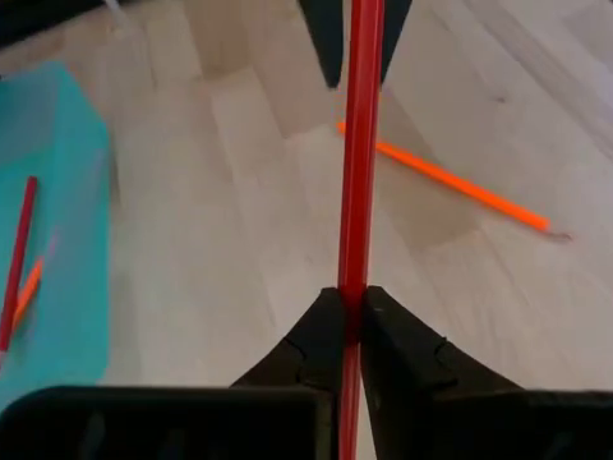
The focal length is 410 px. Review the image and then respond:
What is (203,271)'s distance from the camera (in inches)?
11.25

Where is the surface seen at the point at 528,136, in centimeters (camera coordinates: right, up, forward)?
(15.1, 6.4, 27.8)

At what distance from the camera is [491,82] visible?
306 millimetres

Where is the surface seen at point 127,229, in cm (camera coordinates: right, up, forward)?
(-13.8, 0.0, 31.9)

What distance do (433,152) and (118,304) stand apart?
244 mm

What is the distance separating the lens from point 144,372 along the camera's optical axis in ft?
0.85

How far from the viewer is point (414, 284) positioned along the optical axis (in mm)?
248

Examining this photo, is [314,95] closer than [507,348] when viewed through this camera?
No

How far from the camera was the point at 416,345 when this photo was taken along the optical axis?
0.232ft

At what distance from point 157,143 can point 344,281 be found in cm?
30.4

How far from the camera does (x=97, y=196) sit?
1.060 feet

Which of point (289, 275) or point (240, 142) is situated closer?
point (289, 275)

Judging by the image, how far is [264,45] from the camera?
0.38 meters

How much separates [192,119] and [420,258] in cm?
22.9

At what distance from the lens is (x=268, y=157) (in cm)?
32.0

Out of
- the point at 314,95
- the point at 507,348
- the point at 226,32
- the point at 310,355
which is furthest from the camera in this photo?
the point at 226,32

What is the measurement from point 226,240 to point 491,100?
8.52 inches

